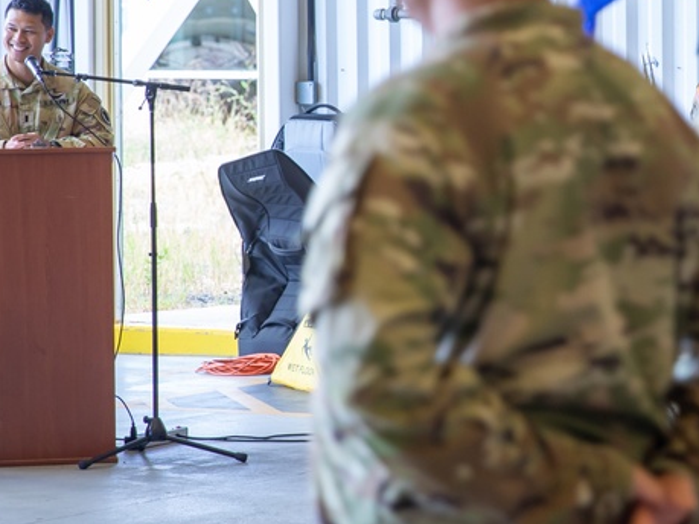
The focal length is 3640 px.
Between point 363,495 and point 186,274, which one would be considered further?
point 186,274

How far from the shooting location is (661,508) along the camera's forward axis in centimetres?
337

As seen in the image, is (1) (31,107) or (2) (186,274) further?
(2) (186,274)

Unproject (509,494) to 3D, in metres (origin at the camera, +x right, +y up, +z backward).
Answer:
(0.14, -0.20, -3.17)

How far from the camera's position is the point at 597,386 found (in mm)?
3394

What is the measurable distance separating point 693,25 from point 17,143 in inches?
261

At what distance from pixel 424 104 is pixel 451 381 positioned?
25 cm

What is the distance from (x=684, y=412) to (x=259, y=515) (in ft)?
29.6

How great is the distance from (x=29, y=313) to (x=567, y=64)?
11069 millimetres

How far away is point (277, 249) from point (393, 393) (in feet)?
55.7

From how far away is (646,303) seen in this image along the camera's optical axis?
3.46 meters

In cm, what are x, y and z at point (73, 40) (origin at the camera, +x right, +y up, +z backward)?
(-170, 137, -2248)

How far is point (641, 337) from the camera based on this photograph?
346 centimetres

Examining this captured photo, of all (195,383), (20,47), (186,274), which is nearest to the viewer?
(20,47)

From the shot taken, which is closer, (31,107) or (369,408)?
(369,408)

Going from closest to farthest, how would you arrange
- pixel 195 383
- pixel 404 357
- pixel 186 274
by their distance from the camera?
pixel 404 357 < pixel 195 383 < pixel 186 274

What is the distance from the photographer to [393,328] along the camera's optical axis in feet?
10.2

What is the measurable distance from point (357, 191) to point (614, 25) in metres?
17.5

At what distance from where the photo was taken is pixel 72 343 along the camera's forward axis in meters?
14.5

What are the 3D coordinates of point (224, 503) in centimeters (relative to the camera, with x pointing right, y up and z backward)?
(-45, -86, -1297)

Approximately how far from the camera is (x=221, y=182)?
20.3m

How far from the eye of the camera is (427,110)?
10.6 feet

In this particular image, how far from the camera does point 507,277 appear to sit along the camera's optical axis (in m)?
3.33
